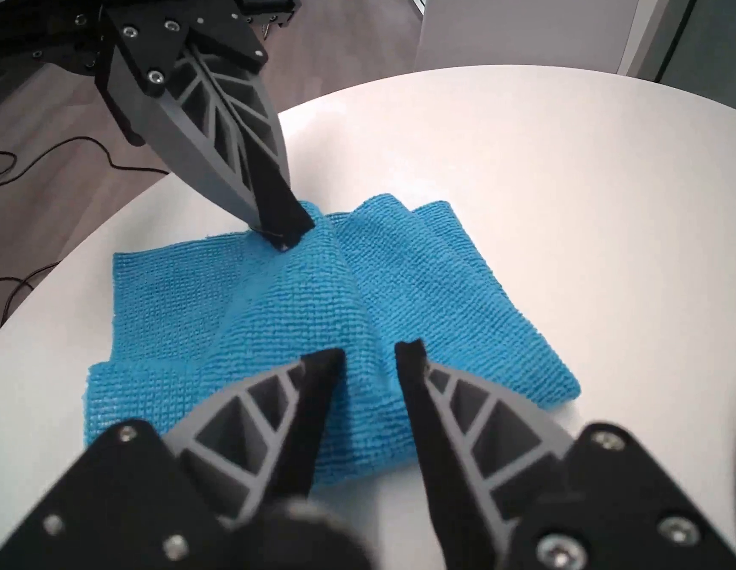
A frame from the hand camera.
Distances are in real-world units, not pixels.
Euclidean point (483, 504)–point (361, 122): 26 cm
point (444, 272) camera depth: 17 cm
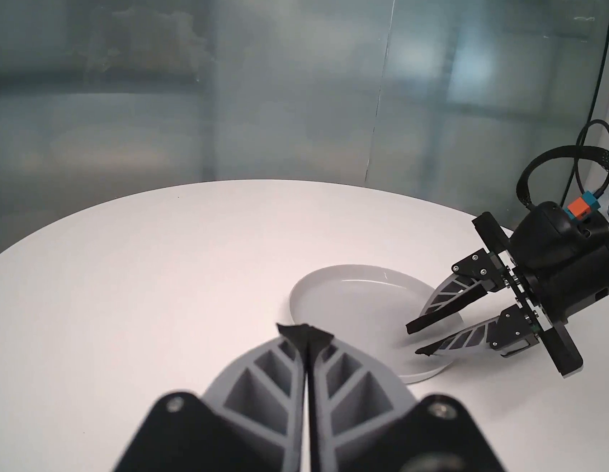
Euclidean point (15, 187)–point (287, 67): 68 cm
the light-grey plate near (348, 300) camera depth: 40 cm
